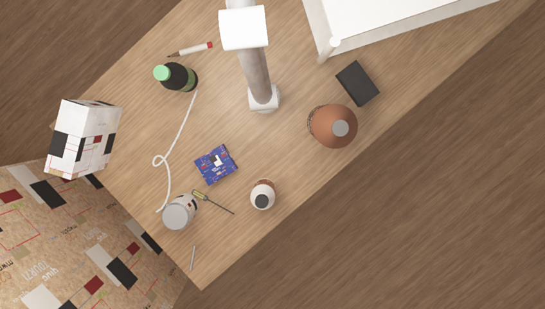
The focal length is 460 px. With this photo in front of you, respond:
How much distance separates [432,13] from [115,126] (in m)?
0.81

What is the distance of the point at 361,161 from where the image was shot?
6.511ft

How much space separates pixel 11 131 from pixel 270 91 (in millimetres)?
1563

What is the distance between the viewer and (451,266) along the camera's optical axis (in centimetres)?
202.1

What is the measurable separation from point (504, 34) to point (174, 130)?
151.0 centimetres

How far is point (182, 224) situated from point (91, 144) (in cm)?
26.7

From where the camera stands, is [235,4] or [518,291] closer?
[235,4]

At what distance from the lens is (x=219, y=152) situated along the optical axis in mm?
1109

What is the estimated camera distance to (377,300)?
2.05 m

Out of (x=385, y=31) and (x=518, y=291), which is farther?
(x=518, y=291)

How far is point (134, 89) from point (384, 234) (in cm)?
131.9

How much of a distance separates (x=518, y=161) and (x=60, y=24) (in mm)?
2054

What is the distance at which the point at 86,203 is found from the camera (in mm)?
1385

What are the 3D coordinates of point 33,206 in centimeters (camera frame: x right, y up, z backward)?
(-60.4, -13.3, -115.7)

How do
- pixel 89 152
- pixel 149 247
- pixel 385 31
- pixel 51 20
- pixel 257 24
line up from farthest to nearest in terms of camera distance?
pixel 51 20
pixel 149 247
pixel 385 31
pixel 89 152
pixel 257 24

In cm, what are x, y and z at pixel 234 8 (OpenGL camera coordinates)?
(-5.2, 20.3, -63.5)

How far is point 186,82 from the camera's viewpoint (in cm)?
99.6

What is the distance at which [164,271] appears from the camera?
148.0 cm

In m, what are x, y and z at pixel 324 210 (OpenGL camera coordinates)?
(0.230, -0.244, -2.010)

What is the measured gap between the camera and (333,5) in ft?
2.57

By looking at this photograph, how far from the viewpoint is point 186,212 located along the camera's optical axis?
3.385 ft

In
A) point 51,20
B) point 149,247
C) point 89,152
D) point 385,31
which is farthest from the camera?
point 51,20

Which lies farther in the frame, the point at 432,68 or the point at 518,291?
the point at 518,291
